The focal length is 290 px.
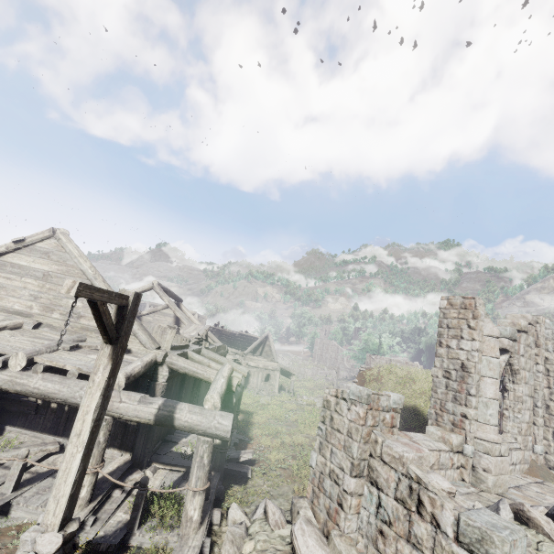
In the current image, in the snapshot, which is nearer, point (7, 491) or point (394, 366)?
point (7, 491)

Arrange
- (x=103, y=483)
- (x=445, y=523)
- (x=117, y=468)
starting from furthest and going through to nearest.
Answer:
(x=117, y=468), (x=103, y=483), (x=445, y=523)

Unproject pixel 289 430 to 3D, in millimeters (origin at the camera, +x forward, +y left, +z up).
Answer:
(14092, -615, -7411)

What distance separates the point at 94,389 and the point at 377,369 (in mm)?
17102

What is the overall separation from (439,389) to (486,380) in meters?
1.38

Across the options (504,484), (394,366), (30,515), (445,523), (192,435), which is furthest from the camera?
(394,366)

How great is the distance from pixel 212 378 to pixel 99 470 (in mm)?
3514

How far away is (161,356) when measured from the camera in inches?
360

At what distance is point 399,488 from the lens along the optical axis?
18.1 feet

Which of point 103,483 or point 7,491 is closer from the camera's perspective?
point 7,491

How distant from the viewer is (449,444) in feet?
27.6

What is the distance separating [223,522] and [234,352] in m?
23.6

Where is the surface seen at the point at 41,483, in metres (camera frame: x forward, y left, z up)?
(6.71, 5.37, -4.73)

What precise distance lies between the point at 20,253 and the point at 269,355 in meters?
27.7

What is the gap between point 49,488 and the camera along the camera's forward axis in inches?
261

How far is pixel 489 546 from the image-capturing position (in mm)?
4194

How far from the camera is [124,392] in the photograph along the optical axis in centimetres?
699

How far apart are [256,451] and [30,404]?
753 centimetres

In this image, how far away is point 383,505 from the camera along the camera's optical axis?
5.67 m

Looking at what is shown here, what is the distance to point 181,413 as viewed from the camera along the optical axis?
6.78 meters

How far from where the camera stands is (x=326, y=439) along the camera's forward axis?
6846mm

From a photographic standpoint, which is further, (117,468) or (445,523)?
(117,468)

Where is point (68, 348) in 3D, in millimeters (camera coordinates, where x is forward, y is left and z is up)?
(7925, 5636, -1941)
